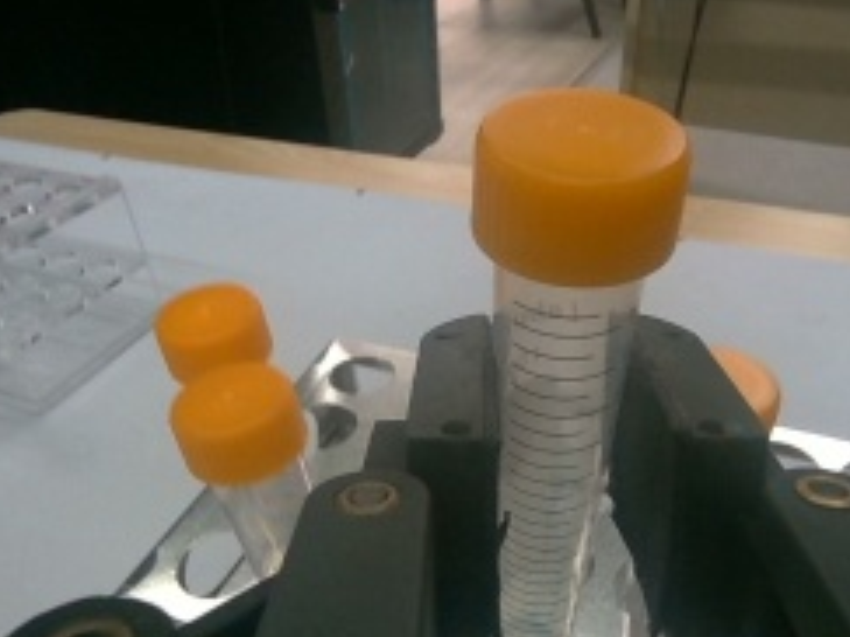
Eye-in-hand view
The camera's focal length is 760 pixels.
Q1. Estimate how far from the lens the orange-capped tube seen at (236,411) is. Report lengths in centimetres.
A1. 12.4 centimetres.

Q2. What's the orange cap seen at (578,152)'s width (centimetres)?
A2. 1.8 centimetres.

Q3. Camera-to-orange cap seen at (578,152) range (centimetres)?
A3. 6.1 centimetres.

